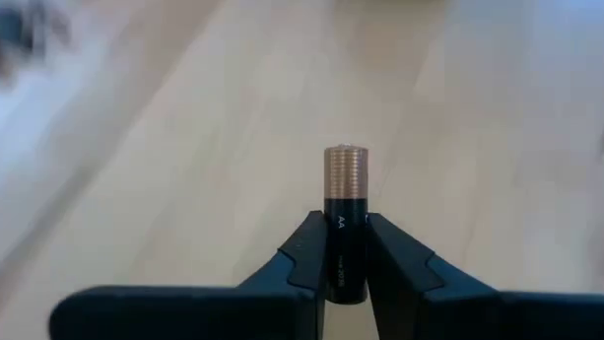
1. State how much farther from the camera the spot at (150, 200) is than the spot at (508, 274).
~0.028 m.
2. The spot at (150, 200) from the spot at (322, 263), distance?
~0.124 m.
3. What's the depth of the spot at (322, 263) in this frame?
~0.077 m.
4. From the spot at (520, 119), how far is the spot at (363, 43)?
~0.100 m.
